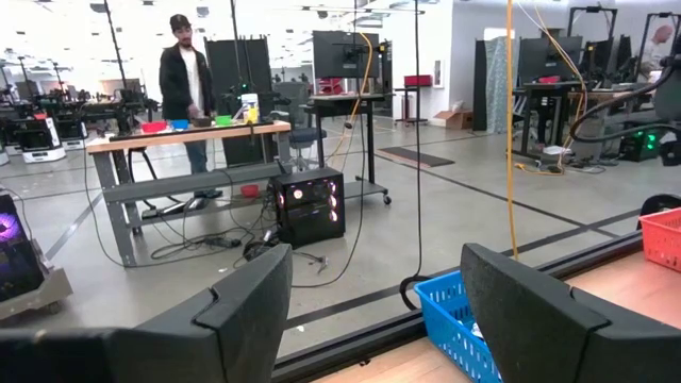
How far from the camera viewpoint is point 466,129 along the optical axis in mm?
4766

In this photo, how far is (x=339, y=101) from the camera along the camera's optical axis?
2298 millimetres

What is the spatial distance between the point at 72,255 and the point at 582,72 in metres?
4.23

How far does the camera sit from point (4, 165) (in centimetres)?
355.3

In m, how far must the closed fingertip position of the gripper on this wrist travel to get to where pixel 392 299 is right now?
1.46

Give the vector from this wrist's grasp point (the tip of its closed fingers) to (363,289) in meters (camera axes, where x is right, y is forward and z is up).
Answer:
(0.082, 1.461, -0.414)

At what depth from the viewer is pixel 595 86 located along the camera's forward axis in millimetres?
3074

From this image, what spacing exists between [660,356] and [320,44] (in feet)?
7.60

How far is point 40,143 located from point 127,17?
1.50m

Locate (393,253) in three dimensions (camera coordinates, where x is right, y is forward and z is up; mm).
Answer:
(269, 1857, -317)

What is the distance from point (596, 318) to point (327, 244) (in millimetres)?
1977

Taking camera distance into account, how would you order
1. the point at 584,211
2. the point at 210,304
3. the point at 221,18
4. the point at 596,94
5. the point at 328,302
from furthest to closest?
the point at 221,18 → the point at 596,94 → the point at 584,211 → the point at 328,302 → the point at 210,304

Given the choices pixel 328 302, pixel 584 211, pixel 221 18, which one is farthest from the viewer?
pixel 221 18

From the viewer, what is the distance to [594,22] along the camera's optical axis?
3.32 meters

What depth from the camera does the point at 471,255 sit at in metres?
0.10

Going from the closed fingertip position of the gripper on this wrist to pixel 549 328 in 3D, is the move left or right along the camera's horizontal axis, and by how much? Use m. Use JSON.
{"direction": "right", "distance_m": 0.030}

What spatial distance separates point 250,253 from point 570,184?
2474 millimetres

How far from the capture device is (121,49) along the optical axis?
3.56m

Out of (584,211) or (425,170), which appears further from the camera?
(425,170)

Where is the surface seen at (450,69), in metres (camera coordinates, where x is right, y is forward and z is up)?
(1.391, 4.443, 1.621)

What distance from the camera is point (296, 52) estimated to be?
3976mm

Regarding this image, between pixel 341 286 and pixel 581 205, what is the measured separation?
1784 mm

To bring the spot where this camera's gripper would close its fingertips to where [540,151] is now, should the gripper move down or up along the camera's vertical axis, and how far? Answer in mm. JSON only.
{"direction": "up", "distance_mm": 436}

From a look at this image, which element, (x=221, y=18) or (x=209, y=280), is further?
(x=221, y=18)

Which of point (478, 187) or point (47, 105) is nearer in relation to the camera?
point (478, 187)

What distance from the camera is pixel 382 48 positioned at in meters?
2.26

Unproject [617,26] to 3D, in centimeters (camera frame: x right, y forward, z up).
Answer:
(273.6, 339.6, 168.2)
